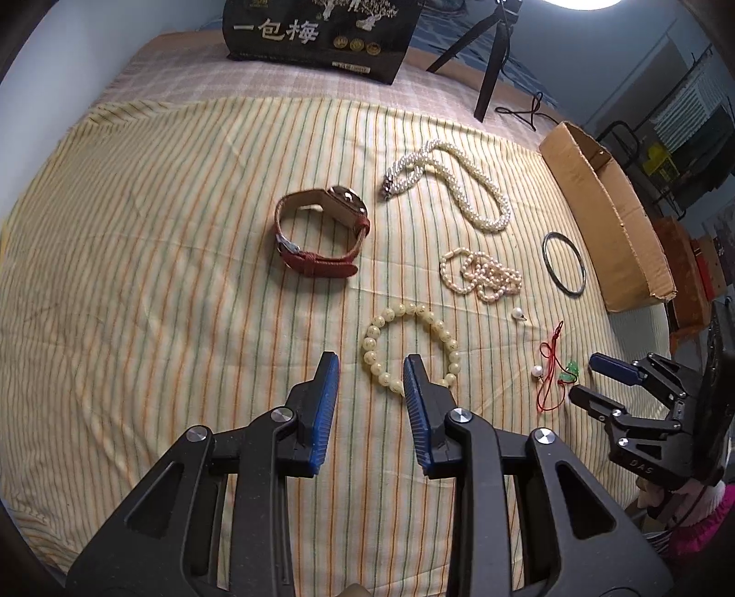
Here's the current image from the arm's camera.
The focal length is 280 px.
Input: In this photo, does pixel <371, 97> lie less than 20 centimetres from the point the shot was taken from?
Output: No.
Input: For the log: distance between pixel <315, 216> and pixel <371, 398>? Round it.
Output: 12 centimetres.
Input: Estimate, in the real 3D scene, the distance from pixel <592, 413> to pixel <323, 473>. Round it.
Output: 19 centimetres.
